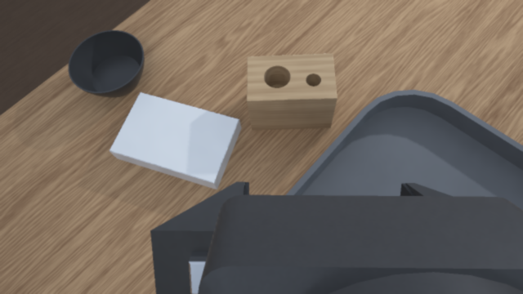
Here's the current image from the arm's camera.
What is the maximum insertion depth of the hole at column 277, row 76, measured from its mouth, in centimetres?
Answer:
3
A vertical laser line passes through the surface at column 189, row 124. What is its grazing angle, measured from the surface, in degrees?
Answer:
90
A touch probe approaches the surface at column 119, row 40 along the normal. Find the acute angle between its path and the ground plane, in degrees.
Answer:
22
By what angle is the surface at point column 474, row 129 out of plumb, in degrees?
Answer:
0
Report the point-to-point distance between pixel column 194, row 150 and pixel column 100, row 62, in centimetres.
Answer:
18
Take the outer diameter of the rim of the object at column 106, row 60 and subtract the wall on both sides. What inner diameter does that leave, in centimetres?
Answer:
8
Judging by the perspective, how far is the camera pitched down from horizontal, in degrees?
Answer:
66
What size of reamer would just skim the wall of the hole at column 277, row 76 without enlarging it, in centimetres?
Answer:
3
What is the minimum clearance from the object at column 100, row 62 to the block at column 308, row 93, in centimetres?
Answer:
12
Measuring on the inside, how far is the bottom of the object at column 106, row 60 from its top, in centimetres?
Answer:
3
